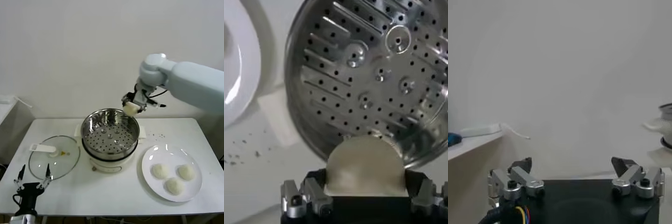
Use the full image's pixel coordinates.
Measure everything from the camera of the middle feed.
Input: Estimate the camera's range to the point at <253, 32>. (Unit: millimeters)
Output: 423 millimeters
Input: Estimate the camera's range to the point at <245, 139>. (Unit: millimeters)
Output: 520 millimeters
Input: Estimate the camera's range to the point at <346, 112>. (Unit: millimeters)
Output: 382 millimeters
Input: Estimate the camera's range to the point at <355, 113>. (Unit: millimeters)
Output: 386 millimeters
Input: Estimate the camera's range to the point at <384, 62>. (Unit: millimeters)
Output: 360 millimeters
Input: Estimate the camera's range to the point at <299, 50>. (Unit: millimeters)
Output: 331 millimeters
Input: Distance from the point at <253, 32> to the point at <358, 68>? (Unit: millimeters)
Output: 206 millimeters
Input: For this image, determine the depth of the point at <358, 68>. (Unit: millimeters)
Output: 357 millimeters
